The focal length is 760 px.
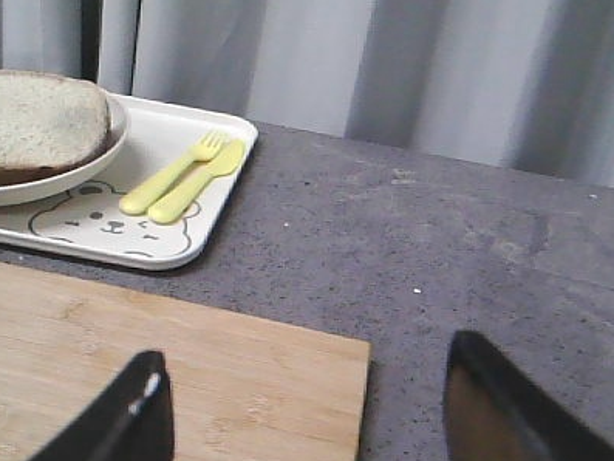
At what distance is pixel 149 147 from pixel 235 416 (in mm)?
335

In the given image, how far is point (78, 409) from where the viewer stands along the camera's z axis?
1.244ft

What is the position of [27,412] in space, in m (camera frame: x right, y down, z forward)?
(-0.135, 0.087, 0.373)

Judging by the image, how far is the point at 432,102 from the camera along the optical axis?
0.762 meters

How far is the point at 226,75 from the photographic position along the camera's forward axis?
787 mm

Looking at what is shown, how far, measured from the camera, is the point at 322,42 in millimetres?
744

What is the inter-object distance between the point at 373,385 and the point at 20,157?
29.1 cm

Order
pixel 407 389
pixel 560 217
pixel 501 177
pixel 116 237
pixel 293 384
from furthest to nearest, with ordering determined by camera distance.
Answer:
pixel 501 177 → pixel 560 217 → pixel 116 237 → pixel 407 389 → pixel 293 384

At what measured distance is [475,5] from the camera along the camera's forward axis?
2.317ft

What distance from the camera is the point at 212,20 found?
754 millimetres

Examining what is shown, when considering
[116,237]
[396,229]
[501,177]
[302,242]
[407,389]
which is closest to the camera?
[407,389]

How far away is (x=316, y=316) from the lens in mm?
497

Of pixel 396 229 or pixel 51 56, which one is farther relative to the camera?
pixel 51 56

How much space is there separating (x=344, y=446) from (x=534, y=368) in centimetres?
16.0

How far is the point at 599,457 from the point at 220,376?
34.5 cm

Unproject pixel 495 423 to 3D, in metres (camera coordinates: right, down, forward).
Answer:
(0.022, 0.022, 0.090)

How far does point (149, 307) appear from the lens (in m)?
0.452

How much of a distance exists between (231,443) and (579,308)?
0.293 meters

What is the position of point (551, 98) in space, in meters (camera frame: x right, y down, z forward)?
(0.237, -0.128, 0.738)

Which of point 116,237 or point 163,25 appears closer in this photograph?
point 116,237

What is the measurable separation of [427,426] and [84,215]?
0.938 feet

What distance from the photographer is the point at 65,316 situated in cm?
43.5
